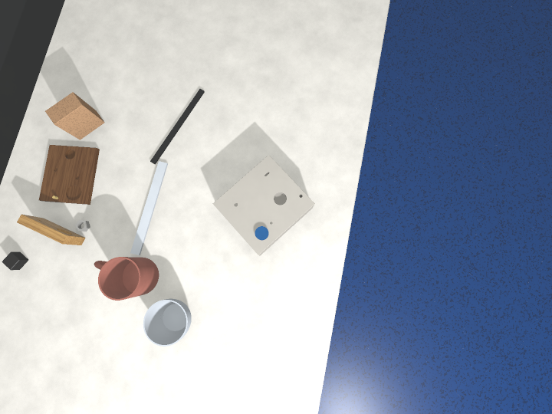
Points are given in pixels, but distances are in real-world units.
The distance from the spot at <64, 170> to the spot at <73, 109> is 0.159 m.
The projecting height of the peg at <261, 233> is 0.007 m.
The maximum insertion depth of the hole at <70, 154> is 0.009 m.
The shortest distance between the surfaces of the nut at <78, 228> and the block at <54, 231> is 0.009 m.
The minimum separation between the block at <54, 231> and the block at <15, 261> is 0.074 m.
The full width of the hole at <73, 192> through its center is 0.038 m.
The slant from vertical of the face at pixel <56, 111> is 90 deg.
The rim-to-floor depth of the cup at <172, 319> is 0.067 m.
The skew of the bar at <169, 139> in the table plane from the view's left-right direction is 59 deg.
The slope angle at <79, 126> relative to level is 90 deg.
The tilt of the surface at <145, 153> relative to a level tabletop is 0 deg.
